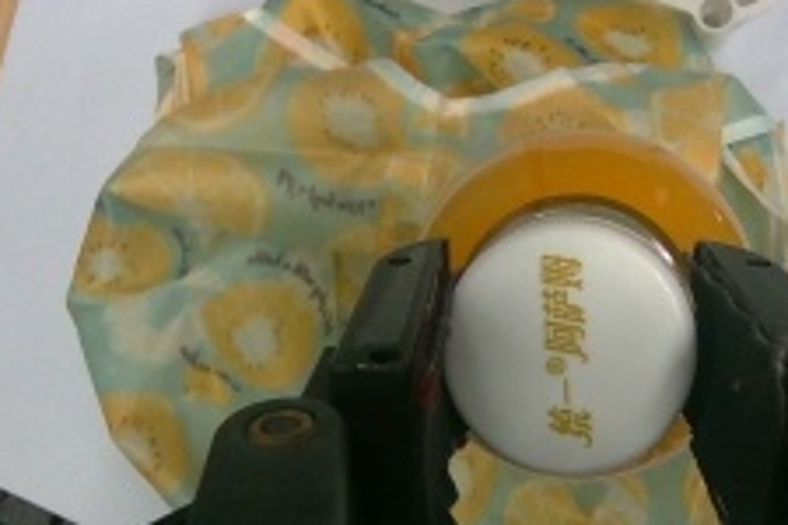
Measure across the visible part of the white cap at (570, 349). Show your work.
True size: about 3.3 cm
Opposite edges: (570, 215), (570, 474)
Size in pixels = 474 - 215 = 259 px
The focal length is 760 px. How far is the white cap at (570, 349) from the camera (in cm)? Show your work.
Depth = focal length * true size / size in pixels = 760 * 3.3 / 259 = 9.7 cm
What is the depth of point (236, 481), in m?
0.07
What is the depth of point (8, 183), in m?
0.39
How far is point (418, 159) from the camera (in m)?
0.27
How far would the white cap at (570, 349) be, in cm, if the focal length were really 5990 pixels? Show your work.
Depth = focal length * true size / size in pixels = 5990 * 3.3 / 259 = 76.3 cm
